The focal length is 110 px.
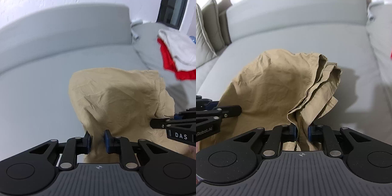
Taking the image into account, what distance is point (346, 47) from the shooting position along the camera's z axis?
40.4 cm

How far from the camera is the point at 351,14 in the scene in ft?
1.323

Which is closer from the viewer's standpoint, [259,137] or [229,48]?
[259,137]

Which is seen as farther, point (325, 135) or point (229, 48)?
point (229, 48)

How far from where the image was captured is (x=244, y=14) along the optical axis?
0.537 m

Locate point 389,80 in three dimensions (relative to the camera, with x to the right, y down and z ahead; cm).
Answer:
(29.3, -5.9, 25.3)

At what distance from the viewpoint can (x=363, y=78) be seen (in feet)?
0.980

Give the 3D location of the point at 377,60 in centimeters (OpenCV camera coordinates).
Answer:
(30.6, -14.5, 31.3)

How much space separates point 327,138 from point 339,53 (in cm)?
40.4

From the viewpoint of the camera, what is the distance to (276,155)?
60mm

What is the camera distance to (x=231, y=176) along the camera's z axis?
3.9 cm

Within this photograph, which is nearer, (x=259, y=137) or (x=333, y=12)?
(x=259, y=137)

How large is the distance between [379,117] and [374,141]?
0.227 m

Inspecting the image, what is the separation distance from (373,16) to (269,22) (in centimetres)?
60.5

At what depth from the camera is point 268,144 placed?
2.78 inches

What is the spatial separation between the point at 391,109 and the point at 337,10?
20.58 inches

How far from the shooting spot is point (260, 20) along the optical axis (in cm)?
55.0

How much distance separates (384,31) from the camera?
0.307 m

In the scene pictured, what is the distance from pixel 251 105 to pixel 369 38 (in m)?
0.544

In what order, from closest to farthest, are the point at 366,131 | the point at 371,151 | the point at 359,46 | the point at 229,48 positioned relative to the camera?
the point at 371,151, the point at 366,131, the point at 359,46, the point at 229,48

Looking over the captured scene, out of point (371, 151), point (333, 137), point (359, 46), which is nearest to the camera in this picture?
point (371, 151)

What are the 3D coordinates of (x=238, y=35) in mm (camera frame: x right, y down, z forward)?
(-416, -453, 650)

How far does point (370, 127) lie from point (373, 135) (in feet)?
0.068
